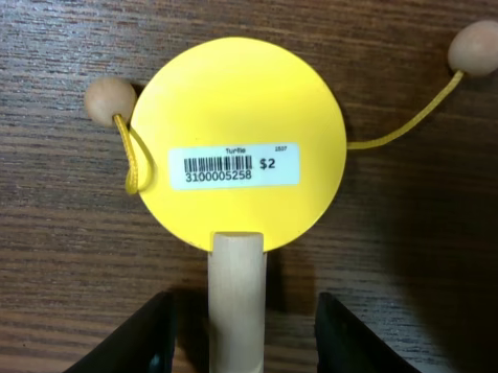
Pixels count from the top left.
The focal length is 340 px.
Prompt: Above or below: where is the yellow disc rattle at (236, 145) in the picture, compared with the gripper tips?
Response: above

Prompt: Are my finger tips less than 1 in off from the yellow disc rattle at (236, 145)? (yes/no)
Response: no

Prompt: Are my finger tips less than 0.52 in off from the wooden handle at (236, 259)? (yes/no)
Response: no

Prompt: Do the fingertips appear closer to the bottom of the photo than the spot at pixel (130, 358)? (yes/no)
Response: no

